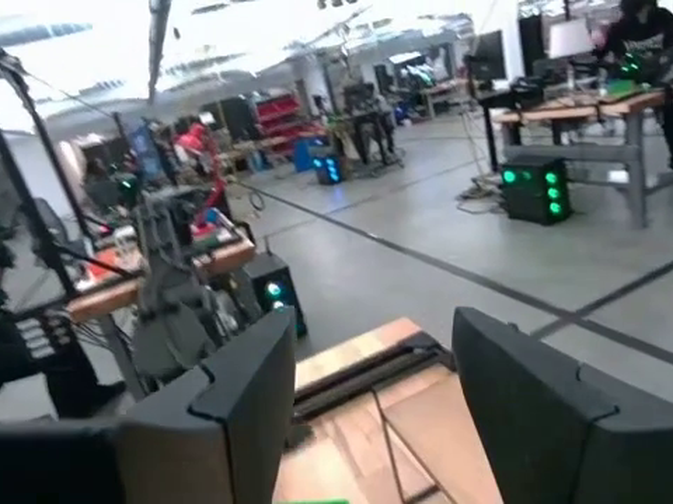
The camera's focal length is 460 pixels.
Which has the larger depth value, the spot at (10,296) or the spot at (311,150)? The spot at (311,150) is further.
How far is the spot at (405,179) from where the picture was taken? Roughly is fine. It's roughly 19 feet from the lens.
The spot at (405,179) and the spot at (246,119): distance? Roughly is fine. Somewhere around 7 feet.
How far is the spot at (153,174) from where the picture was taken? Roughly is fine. 11 feet from the camera.
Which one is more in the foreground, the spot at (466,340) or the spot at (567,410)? The spot at (567,410) is closer.
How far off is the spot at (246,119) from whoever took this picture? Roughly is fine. I'd say 19 feet.
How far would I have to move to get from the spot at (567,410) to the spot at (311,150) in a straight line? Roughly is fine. Around 21 feet, point to point.
